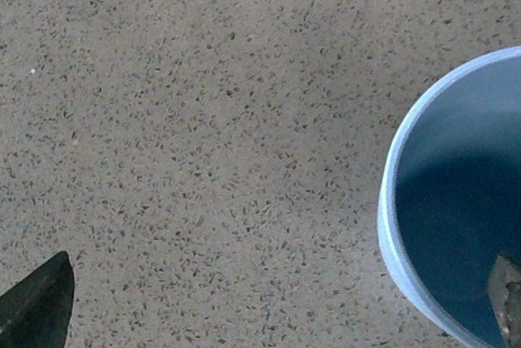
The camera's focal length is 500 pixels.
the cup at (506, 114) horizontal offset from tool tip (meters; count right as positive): 0.073
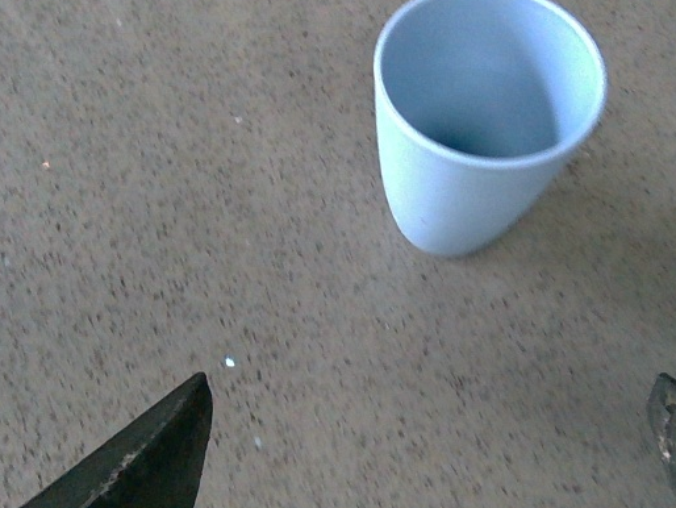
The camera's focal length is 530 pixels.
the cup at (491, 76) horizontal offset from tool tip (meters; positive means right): 0.040
